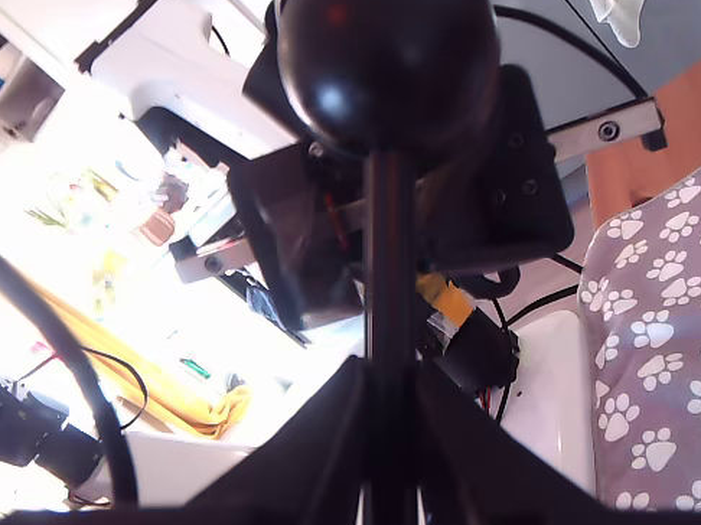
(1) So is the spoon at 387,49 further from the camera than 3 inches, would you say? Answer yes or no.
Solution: yes
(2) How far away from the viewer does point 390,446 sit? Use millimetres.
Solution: 117 millimetres
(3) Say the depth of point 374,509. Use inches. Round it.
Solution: 5 inches
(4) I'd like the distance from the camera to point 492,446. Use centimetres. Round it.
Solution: 9 centimetres
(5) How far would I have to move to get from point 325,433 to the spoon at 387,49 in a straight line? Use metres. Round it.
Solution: 0.07 metres
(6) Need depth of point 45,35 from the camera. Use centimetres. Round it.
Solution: 290 centimetres
